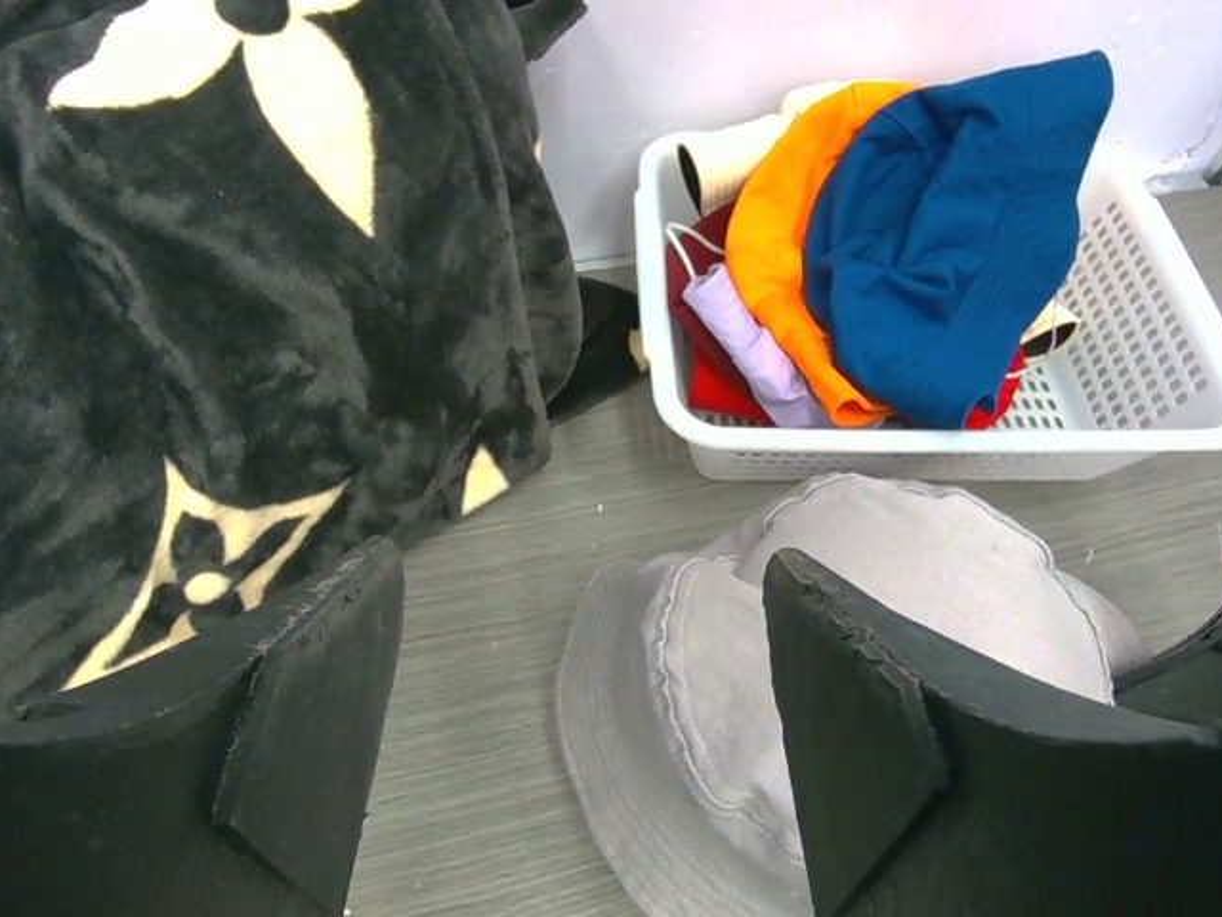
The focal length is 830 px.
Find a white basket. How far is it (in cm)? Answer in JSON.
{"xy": [1140, 392], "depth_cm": 53.1}
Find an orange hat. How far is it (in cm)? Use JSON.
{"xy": [768, 224], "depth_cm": 55.0}
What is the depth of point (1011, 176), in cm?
50.1
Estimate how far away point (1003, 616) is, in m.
0.263
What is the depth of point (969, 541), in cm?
28.0
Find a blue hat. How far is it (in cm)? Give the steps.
Position in the image: (944, 230)
Edges: (847, 151), (1066, 270)
Span in pixels = √((1066 − 847)² + (270 − 151)²) = 249 px
Real span ≈ 16.0 cm
Distance = focal length × real span / span in pixels = 830 × 16.0 / 249 = 53.3 cm
